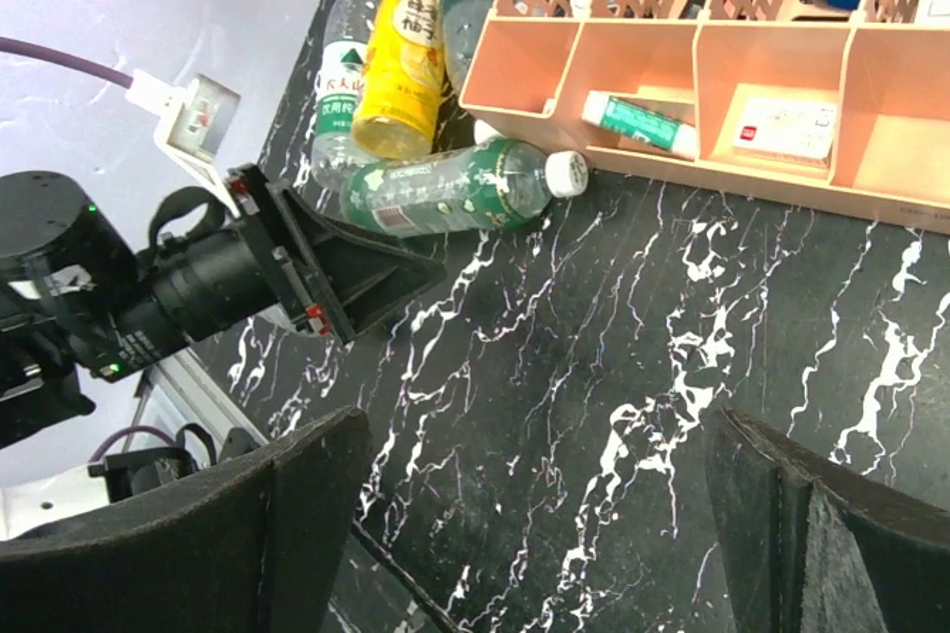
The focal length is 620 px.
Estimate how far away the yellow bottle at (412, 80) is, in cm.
51.4
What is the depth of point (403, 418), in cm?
53.0
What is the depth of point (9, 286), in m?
0.296
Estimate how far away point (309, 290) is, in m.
0.364
